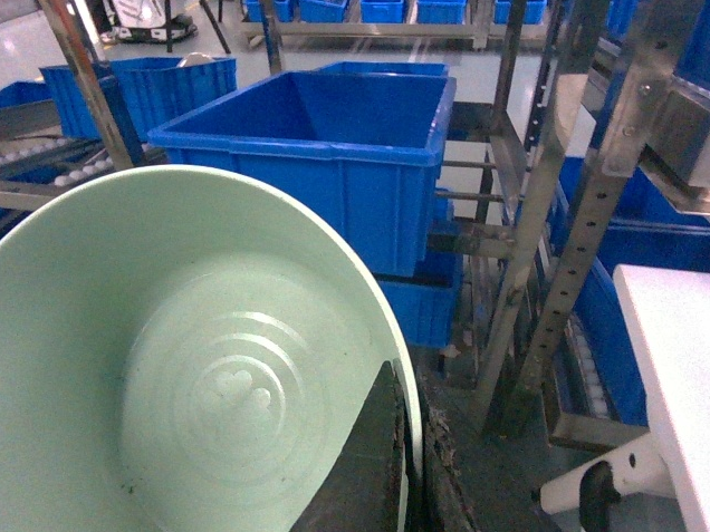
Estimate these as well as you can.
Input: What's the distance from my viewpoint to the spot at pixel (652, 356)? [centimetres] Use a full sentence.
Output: The range from the camera to the spot at pixel (652, 356) is 44.2 centimetres.
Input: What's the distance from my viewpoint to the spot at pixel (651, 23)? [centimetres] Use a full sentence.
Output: The range from the camera to the spot at pixel (651, 23) is 49.6 centimetres.
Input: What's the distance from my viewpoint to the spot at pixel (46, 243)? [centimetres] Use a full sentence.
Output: The range from the camera to the spot at pixel (46, 243) is 10.8 centimetres.
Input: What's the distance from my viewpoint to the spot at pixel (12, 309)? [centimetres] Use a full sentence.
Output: The range from the camera to the spot at pixel (12, 309) is 11.3 centimetres.
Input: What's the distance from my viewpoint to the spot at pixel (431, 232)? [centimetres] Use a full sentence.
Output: The range from the camera to the spot at pixel (431, 232) is 71.5 centimetres.
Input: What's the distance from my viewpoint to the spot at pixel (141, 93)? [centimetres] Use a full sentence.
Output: The range from the camera to the spot at pixel (141, 93) is 108.0 centimetres.
